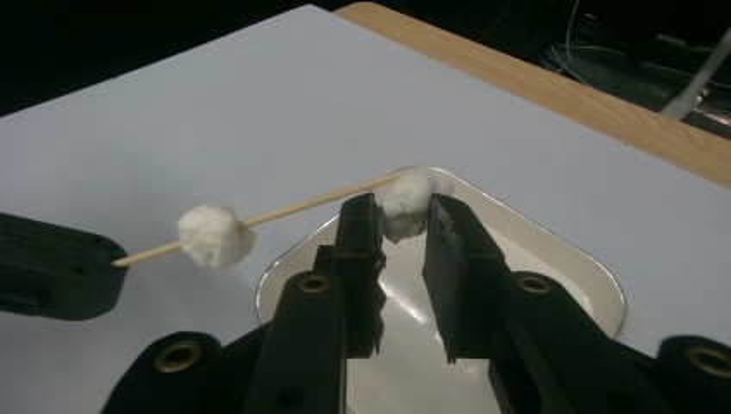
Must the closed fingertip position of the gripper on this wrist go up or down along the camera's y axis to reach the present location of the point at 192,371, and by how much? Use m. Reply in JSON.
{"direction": "down", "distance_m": 0.017}

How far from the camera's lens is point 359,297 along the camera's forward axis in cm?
7.5

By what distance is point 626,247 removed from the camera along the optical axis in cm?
23.0

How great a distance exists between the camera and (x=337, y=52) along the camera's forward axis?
399mm

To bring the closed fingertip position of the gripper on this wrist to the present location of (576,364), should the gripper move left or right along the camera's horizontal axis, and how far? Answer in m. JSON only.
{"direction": "right", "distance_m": 0.021}

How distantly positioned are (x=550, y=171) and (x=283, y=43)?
1.014 ft

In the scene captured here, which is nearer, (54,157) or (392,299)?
(392,299)

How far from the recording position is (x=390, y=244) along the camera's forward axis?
0.766 ft

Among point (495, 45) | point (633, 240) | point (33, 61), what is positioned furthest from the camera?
point (495, 45)

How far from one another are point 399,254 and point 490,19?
1.369 meters

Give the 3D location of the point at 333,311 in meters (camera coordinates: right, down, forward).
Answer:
(-0.005, 0.018, 0.063)

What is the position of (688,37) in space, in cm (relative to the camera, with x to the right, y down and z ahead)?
(120.2, -63.0, 138.5)

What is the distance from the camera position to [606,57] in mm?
1558

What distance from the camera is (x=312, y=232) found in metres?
0.244

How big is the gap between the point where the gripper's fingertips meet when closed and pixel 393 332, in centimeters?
10.5

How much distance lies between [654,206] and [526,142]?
96 mm

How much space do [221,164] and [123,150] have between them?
0.087m

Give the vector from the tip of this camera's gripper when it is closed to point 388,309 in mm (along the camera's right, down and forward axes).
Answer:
(4, 50, 94)

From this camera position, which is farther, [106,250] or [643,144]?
[643,144]

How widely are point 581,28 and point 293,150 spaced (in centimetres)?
180.1

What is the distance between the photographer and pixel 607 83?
144.9 centimetres

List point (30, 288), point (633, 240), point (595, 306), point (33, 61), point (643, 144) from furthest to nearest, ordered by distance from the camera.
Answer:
1. point (33, 61)
2. point (643, 144)
3. point (633, 240)
4. point (595, 306)
5. point (30, 288)

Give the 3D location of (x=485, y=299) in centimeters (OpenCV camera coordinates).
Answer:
(2.4, 1.8, 7.4)

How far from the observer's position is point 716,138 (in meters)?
0.327

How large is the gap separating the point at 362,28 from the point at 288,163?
0.236 meters

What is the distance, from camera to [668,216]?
0.246 meters

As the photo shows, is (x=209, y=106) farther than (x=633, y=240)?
Yes
